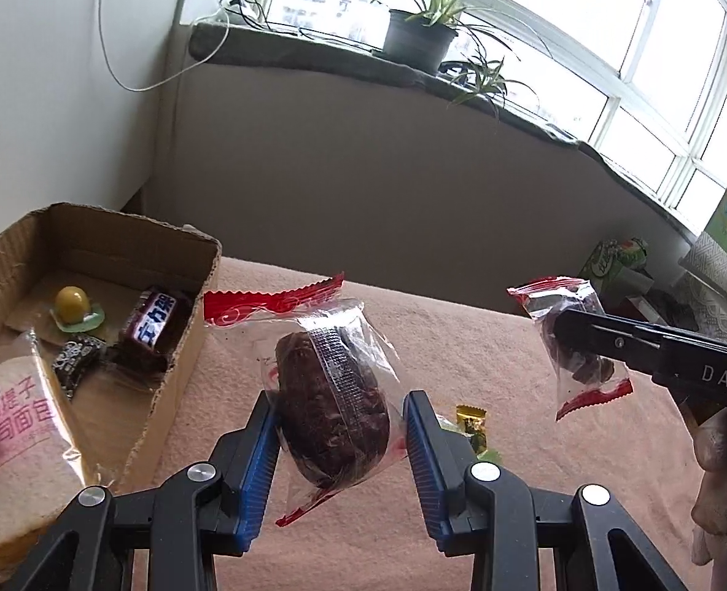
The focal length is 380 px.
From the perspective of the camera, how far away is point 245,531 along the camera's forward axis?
64 millimetres

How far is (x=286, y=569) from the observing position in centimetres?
15.2

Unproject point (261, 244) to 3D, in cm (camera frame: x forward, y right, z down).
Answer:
(79.6, -22.0, -11.2)

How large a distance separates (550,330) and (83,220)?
32.2cm

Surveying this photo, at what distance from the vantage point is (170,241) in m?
0.239

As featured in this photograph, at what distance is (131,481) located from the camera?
116 millimetres

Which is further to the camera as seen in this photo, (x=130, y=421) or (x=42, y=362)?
(x=130, y=421)

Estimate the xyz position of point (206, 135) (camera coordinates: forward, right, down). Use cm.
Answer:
(63.6, -29.9, -31.0)

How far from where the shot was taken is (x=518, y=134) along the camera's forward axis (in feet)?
2.279

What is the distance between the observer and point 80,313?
20.3 cm

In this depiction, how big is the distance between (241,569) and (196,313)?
0.452ft

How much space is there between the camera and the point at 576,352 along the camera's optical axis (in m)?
0.173

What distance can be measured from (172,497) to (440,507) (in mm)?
57

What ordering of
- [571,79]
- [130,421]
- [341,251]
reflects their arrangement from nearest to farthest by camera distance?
[130,421]
[341,251]
[571,79]

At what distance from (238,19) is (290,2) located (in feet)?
1.972

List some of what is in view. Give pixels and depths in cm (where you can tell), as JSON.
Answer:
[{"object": "small dark wrapped sweet", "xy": [74, 361], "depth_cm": 18.1}, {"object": "yellow ball-shaped candy", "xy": [72, 301], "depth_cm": 19.9}, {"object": "cardboard box", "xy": [179, 379]}, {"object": "potted plant", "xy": [422, 37], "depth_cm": 60.9}, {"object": "yellow-wrapped candy", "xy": [470, 422], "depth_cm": 25.7}, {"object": "wrapped sandwich bread", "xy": [19, 448]}]

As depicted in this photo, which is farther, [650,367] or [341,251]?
[341,251]

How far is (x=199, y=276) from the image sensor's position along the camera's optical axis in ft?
0.828
